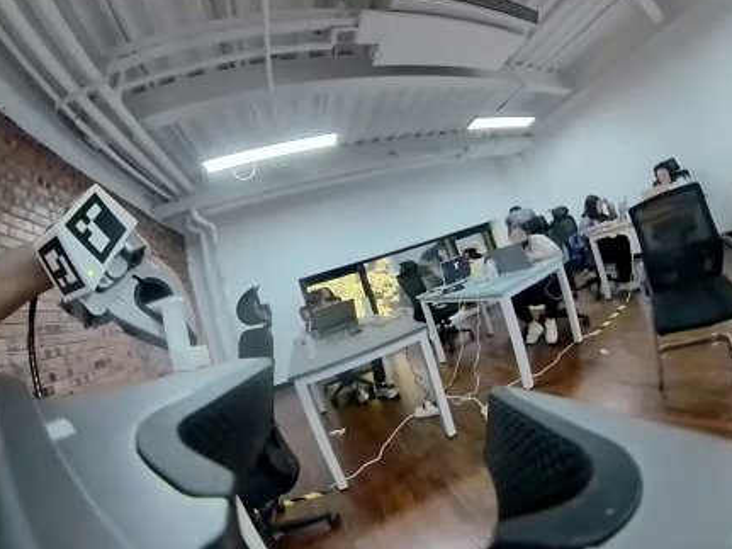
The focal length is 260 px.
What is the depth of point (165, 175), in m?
1.969
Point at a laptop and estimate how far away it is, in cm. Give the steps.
Position in the image: (335, 318)
Opposite edges: (311, 322), (355, 314)
Size in pixels = sqrt((355 - 311)^2 + (322 - 314)^2) = 45 px
Actual size: about 35.1 cm
Depth = focal length * actual size / size in pixels = 260 * 35.1 / 45 = 202.8 cm
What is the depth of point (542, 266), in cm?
172.7
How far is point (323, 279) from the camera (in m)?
3.462
